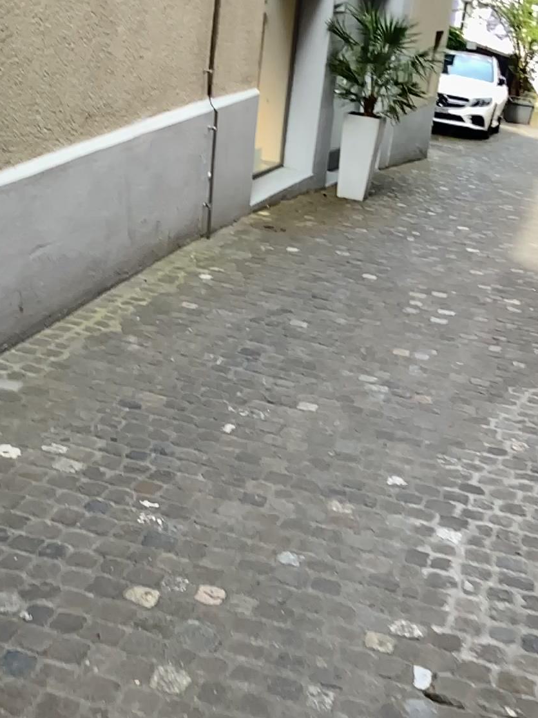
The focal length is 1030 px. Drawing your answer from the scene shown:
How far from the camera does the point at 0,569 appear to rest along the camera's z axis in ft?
8.91

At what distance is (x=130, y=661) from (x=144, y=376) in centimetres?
194

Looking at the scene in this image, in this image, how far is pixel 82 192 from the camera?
4.73 metres

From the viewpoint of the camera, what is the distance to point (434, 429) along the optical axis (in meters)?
4.10

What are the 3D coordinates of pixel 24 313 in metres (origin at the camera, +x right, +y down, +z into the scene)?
(-1.03, -0.19, 4.33)

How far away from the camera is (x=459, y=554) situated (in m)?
3.14

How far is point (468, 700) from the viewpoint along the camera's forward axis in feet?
8.07

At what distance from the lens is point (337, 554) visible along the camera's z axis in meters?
3.06

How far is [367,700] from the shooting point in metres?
2.41

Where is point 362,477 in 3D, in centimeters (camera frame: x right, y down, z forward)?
(33, 42, 359)

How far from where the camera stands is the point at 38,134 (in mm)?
4233

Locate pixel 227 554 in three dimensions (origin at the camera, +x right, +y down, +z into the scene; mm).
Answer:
(-123, 574, 2970)

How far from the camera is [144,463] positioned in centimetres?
346
